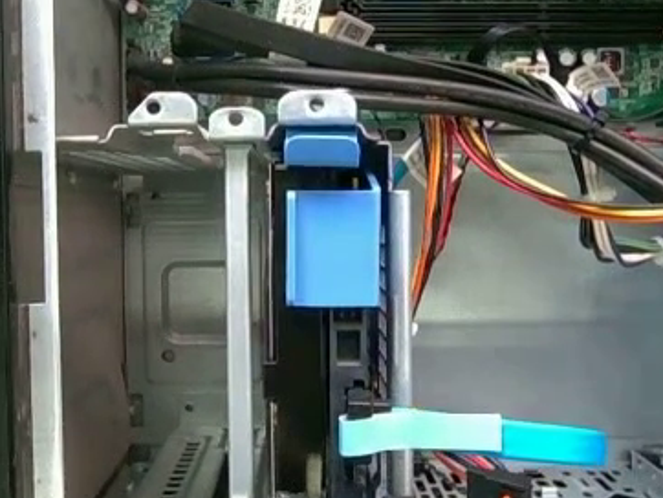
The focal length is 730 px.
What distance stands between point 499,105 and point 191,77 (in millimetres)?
104

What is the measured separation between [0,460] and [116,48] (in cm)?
18.9

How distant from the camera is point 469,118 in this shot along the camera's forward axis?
0.245 m

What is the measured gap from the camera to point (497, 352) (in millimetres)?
325

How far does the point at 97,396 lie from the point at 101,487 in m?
0.032

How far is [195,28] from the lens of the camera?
9.57 inches

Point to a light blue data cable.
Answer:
[471,436]

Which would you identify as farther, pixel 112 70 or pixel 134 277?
pixel 134 277

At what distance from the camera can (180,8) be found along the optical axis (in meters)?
0.294

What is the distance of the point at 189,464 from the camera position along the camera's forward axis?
27.2cm

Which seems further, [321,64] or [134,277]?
[134,277]

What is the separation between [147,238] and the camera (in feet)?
1.030

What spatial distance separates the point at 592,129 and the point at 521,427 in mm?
124

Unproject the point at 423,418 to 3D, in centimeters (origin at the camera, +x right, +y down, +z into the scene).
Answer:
(2.0, 3.6, 15.7)

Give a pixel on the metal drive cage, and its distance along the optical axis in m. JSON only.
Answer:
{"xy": [239, 341], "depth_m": 0.166}

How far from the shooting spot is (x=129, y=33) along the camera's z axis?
0.967ft

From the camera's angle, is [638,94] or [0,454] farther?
[638,94]

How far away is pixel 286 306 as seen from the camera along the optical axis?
16.6 centimetres

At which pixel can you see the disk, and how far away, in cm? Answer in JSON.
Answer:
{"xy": [334, 398], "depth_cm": 16.7}

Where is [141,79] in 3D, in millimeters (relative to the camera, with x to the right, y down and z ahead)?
(-74, -66, 280)
